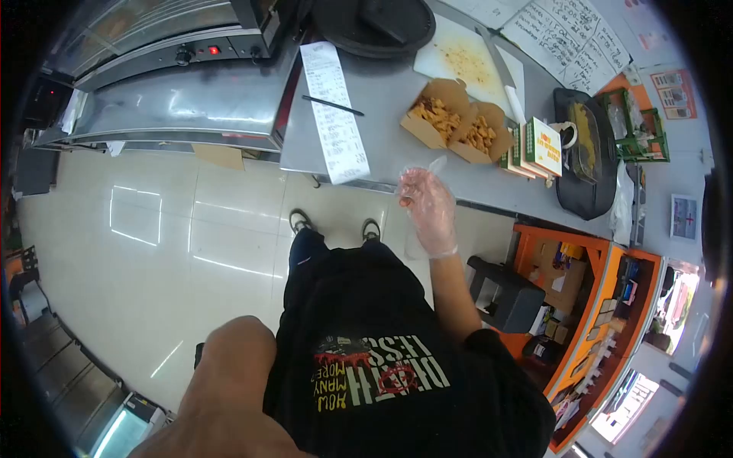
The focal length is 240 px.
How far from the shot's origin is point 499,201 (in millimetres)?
521

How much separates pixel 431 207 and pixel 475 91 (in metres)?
0.393

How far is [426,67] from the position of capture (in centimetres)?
44.9

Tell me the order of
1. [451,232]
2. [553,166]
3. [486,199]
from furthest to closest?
[486,199] → [553,166] → [451,232]

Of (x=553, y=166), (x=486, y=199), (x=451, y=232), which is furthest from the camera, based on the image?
(x=486, y=199)

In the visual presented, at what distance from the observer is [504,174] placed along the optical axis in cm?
51.6

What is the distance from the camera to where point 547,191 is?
54.8 cm

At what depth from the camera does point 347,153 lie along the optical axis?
1.458ft

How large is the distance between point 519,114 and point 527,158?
0.190 m

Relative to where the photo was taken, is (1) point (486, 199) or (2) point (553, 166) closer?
(2) point (553, 166)

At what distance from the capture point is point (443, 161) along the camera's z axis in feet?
1.109

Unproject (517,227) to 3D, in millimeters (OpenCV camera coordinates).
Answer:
(1119, -2, 1448)

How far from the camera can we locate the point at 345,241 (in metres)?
1.407

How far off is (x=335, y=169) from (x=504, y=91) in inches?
20.33

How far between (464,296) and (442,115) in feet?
1.174

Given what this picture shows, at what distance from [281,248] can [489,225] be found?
1.381 m

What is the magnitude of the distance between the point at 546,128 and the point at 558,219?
0.375m

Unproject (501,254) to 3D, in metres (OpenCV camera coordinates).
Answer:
(1.006, 0.196, 1.505)

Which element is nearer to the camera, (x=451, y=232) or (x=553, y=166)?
(x=451, y=232)

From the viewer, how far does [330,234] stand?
1368 mm

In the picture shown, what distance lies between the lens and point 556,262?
1.165m

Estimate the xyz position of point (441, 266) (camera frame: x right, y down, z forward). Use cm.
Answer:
(12.6, 6.3, 36.7)
